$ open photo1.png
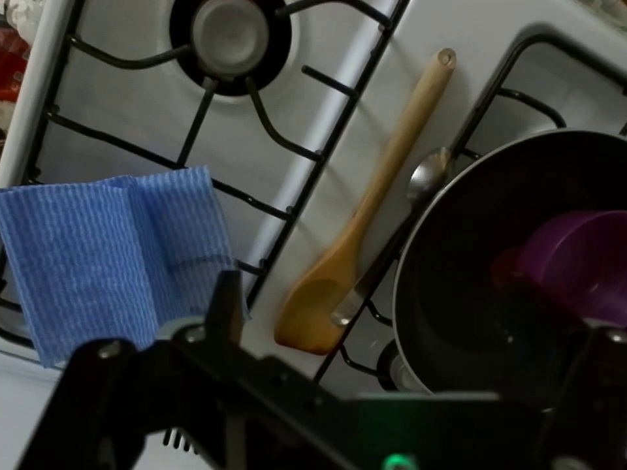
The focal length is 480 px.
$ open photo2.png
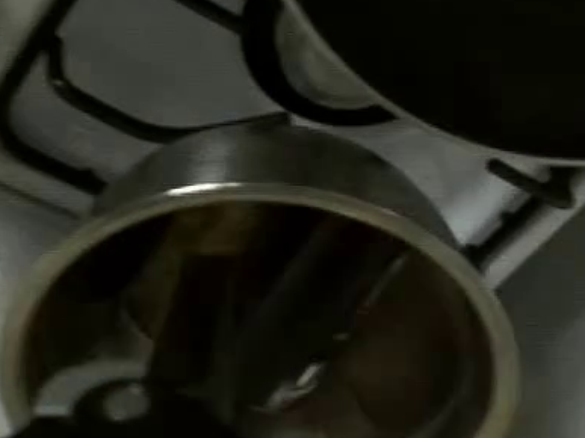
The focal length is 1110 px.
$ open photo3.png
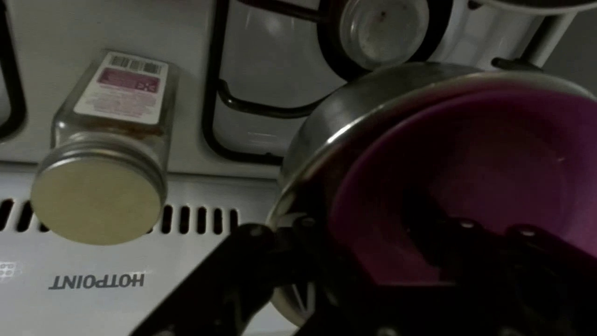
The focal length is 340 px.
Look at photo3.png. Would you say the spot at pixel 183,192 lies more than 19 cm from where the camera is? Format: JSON {"estimate": true}
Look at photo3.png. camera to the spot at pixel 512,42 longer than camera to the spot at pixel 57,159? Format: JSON {"estimate": true}
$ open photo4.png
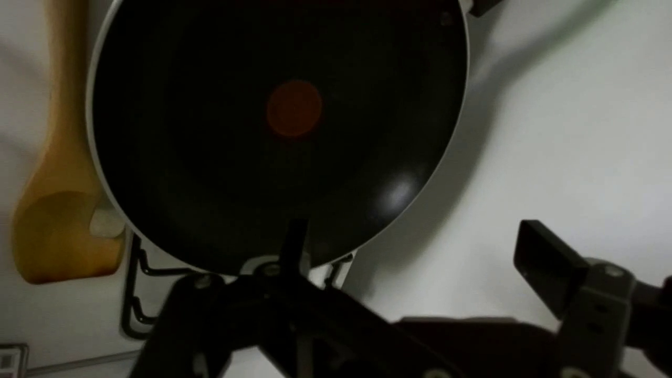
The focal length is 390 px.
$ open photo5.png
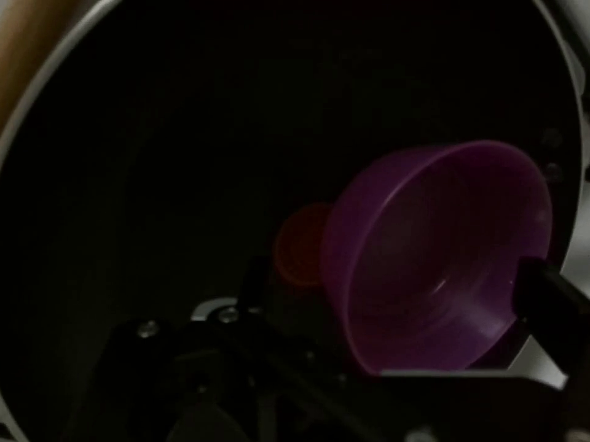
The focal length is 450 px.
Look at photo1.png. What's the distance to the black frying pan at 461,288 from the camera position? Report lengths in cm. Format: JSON {"estimate_cm": 46.6}
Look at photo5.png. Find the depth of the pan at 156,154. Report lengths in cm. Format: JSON {"estimate_cm": 17.9}
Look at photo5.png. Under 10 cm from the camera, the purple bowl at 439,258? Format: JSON {"estimate": false}
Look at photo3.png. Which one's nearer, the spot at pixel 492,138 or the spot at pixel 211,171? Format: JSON {"estimate": "spot at pixel 492,138"}
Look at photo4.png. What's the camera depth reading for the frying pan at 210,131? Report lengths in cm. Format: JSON {"estimate_cm": 27.4}
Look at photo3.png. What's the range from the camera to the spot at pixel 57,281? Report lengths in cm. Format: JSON {"estimate_cm": 18.7}
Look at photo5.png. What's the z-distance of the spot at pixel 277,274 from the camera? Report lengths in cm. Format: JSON {"estimate_cm": 23.3}
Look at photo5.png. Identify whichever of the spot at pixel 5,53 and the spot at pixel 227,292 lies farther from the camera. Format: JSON {"estimate": "spot at pixel 227,292"}
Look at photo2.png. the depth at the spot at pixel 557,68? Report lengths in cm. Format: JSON {"estimate_cm": 38.8}
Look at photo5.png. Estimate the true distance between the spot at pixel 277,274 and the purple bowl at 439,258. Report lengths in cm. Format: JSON {"estimate_cm": 9.3}
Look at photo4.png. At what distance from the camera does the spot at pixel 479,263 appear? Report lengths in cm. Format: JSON {"estimate_cm": 44.8}
